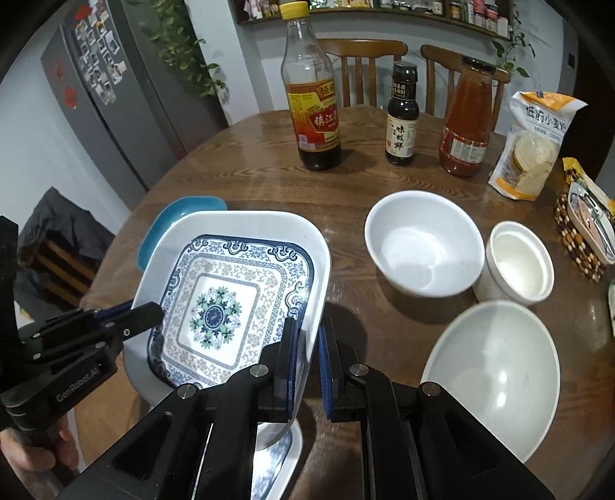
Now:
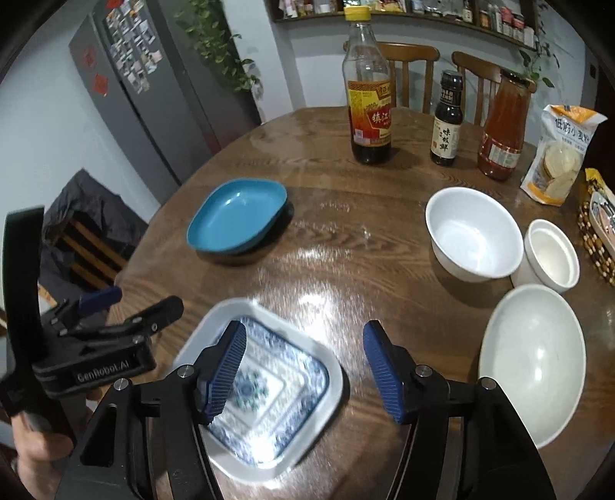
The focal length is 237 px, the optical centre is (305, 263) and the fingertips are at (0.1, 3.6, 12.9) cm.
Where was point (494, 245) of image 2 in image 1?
[449, 255]
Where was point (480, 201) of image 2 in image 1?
[434, 205]
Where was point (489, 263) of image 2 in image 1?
[445, 275]
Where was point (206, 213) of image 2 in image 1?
[155, 234]
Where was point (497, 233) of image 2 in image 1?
[454, 241]
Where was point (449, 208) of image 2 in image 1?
[395, 216]
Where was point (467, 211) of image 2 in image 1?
[418, 217]
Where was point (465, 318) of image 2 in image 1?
[415, 339]
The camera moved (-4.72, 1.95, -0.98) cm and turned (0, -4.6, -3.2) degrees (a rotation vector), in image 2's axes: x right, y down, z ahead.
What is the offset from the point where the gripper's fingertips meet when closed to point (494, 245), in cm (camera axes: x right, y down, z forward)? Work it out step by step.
Match in image 1: (449, 255)
Lens distortion: too large to triangulate
Estimated depth ≈ 20.8 cm
Right of the camera ≈ 21.6 cm
Down from the camera ≈ -2.0 cm
From the fingertips = (right, down, depth) - fingertips = (21.6, -2.0, 20.8) - (0.1, 3.6, 12.9) = (21.5, -5.6, 7.9) cm
Between the fingers? no
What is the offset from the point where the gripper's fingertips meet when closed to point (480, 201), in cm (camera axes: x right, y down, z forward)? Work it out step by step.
Match in image 1: (434, 205)
Lens distortion: too large to triangulate
Estimated depth ≈ 21.1 cm
Right of the camera ≈ 20.1 cm
Down from the camera ≈ -7.1 cm
From the fingertips = (right, down, depth) - fingertips = (20.1, -7.1, 21.1) - (0.1, 3.6, 12.9) = (20.0, -10.7, 8.2) cm
Between the fingers? no
